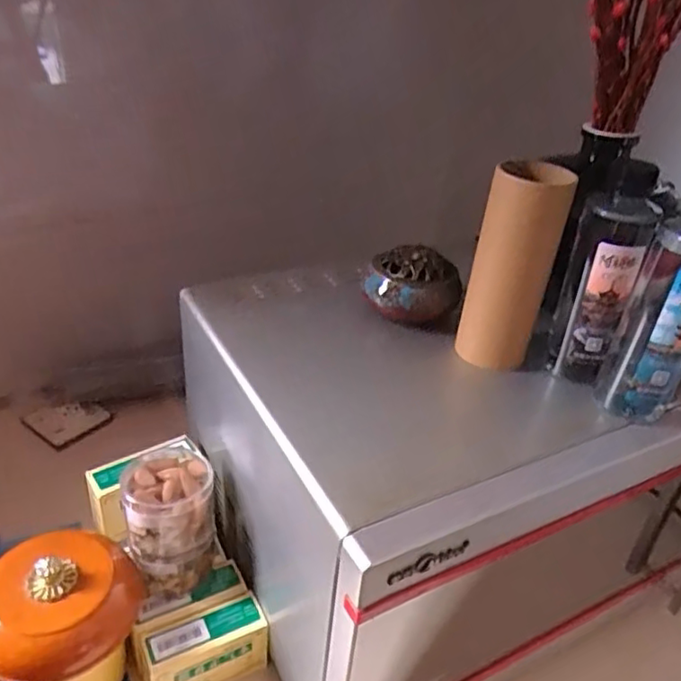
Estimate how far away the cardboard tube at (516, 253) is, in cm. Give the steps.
Edges: (539, 160), (487, 369)
Physical size ~ 17.7 cm
Size in pixels = sqrt((539 - 487)**2 + (369 - 160)**2) = 215 px
Focal length ~ 620 px
Depth = focal length * physical size / size in pixels = 620 * 17.7 / 215 = 51.0 cm
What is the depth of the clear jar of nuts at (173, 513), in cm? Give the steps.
Edges: (167, 446), (171, 599)
Physical size ~ 13.8 cm
Size in pixels = sqrt((171 - 167)**2 + (599 - 446)**2) = 153 px
Depth = focal length * physical size / size in pixels = 620 * 13.8 / 153 = 55.9 cm
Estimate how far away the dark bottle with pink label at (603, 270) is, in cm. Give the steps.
Edges: (640, 160), (558, 376)
Physical size ~ 18.0 cm
Size in pixels = sqrt((640 - 558)**2 + (376 - 160)**2) = 231 px
Depth = focal length * physical size / size in pixels = 620 * 18.0 / 231 = 48.3 cm
